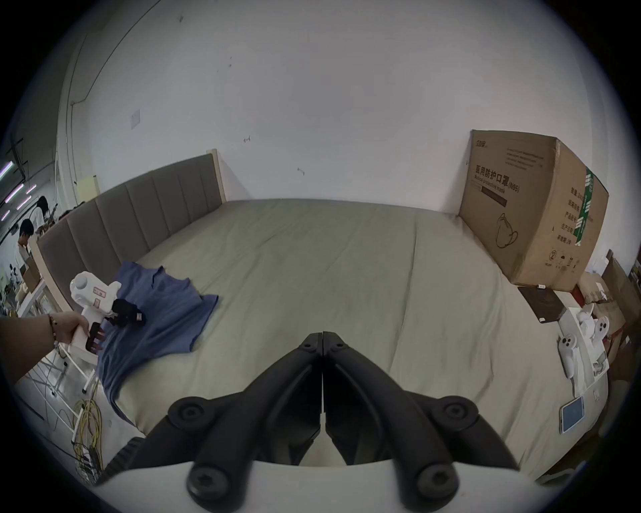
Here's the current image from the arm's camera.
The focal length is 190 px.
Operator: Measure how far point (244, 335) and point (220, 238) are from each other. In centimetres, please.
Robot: Around 49.5 centimetres.
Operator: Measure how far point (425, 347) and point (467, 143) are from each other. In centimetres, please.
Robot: Around 101.3 centimetres.
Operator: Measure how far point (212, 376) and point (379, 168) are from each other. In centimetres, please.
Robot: Around 104.6 centimetres.
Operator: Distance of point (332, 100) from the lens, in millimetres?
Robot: It's about 738 millimetres away.
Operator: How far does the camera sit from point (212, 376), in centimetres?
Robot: Approximately 25.8 centimetres.
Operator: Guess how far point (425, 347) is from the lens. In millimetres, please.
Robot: The depth is 298 millimetres.
